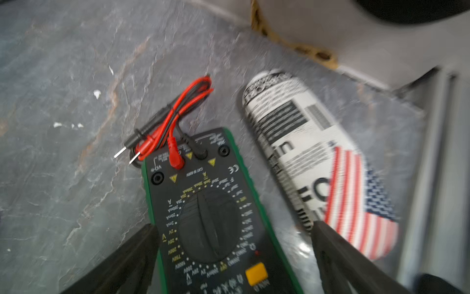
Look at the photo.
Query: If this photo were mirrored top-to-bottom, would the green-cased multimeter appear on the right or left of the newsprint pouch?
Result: left
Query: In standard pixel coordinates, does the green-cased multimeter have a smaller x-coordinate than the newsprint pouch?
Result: yes
